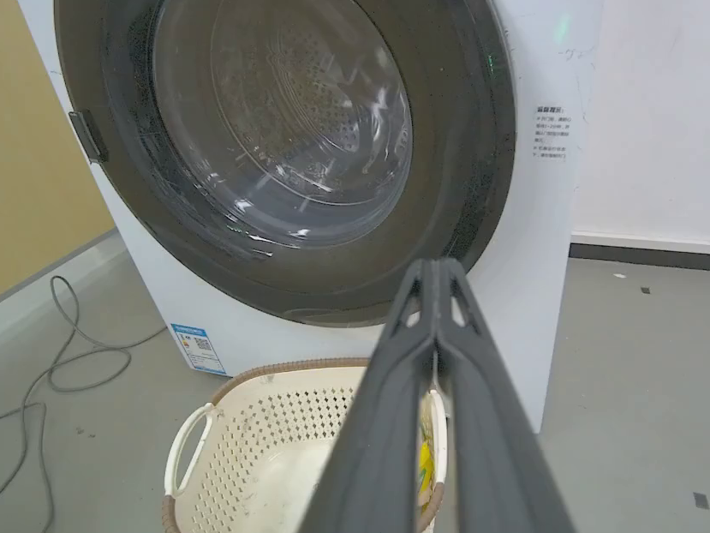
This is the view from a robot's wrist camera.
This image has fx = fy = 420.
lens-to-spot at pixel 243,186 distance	56.5 cm
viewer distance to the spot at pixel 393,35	34.0 cm
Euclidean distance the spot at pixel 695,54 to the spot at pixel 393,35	65.6 cm
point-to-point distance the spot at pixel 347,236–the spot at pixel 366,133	12.2 cm
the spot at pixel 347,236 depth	51.2 cm
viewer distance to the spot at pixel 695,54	62.5 cm
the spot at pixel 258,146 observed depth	53.5 cm
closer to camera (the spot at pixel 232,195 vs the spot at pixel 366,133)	the spot at pixel 366,133
